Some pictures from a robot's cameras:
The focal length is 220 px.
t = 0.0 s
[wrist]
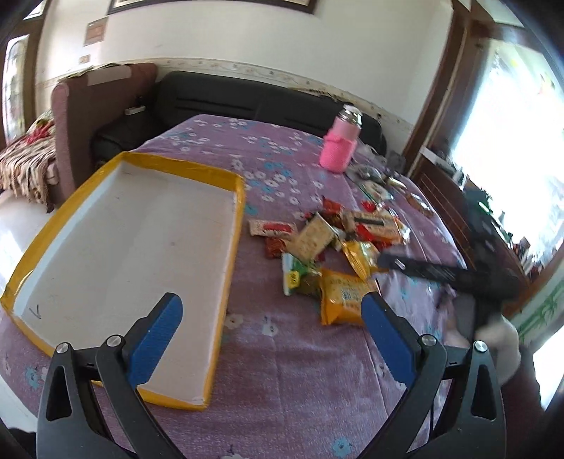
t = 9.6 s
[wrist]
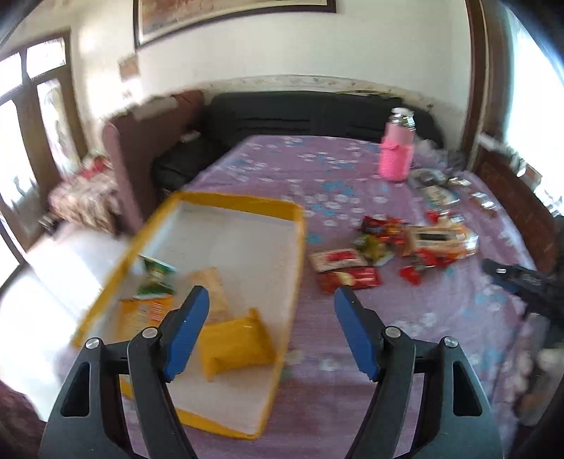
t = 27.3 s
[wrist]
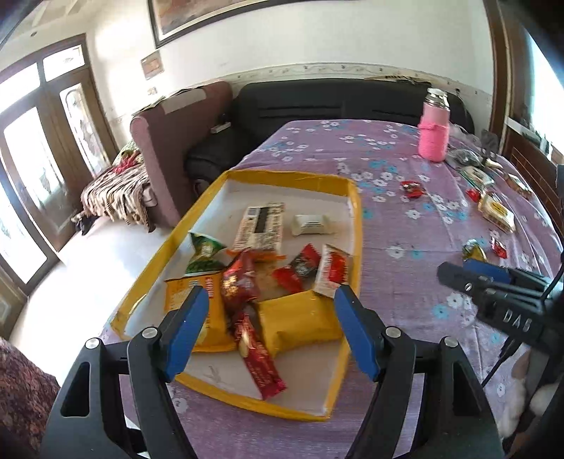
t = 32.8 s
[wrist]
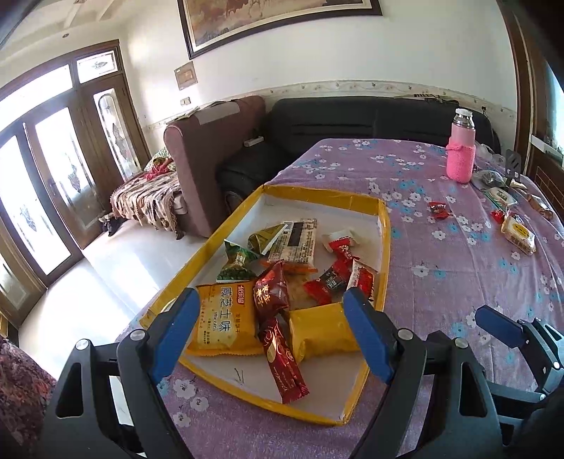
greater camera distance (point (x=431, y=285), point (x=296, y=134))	point (x=296, y=134)
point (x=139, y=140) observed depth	257.5 centimeters
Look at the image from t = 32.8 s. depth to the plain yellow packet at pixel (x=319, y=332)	18.5 centimeters
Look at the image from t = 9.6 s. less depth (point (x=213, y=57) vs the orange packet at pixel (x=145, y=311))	the orange packet at pixel (x=145, y=311)
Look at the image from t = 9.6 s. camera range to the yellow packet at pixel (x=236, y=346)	18.9 centimeters
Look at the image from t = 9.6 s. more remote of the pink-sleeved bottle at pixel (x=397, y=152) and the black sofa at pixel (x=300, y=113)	the black sofa
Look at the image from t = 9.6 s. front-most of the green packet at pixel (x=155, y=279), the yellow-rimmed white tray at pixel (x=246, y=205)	the green packet
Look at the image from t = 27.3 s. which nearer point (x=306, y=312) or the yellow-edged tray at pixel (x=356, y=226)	point (x=306, y=312)
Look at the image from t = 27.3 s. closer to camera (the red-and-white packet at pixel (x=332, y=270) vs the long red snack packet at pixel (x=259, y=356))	the long red snack packet
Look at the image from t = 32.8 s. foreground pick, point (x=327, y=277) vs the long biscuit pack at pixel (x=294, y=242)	point (x=327, y=277)
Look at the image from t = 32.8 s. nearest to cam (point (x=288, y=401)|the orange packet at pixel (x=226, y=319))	point (x=288, y=401)
